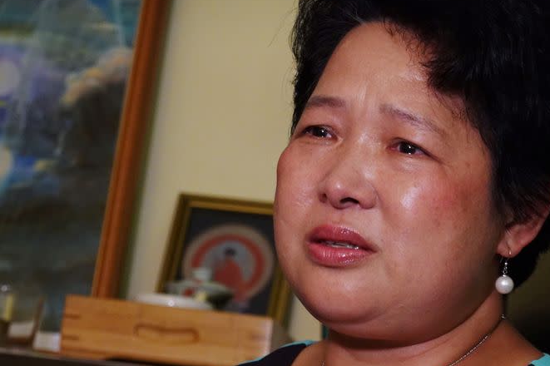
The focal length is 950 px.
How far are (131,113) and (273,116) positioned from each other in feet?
1.24

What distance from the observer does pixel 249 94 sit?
2.57 meters

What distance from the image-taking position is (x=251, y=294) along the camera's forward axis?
2.39 metres

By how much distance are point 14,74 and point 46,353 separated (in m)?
0.92

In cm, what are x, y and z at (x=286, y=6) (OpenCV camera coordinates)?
(3, -48, 257)

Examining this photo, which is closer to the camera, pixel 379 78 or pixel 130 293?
pixel 379 78

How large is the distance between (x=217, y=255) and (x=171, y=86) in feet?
1.67

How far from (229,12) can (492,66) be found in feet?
5.25

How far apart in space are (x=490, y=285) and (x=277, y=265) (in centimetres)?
124

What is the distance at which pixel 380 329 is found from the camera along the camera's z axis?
1098 millimetres

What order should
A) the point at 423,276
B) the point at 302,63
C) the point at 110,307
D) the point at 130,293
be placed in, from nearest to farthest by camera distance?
the point at 423,276 < the point at 302,63 < the point at 110,307 < the point at 130,293

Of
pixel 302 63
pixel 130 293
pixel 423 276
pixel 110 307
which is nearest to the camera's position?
pixel 423 276

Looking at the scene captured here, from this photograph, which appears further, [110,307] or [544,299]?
[110,307]

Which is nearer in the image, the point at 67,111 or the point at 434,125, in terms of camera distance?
the point at 434,125

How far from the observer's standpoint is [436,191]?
1.07 metres

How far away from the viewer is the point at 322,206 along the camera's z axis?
112 centimetres

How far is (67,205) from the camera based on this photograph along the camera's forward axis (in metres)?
2.49

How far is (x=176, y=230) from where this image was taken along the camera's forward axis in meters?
2.48

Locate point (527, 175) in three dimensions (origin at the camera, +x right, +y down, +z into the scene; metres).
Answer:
(0.30, -0.01, 1.14)

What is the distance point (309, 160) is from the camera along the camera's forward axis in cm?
117

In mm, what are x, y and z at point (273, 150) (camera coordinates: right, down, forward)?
(-4, -85, 2533)

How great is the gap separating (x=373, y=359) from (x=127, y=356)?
3.11 ft

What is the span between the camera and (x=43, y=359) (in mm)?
1731
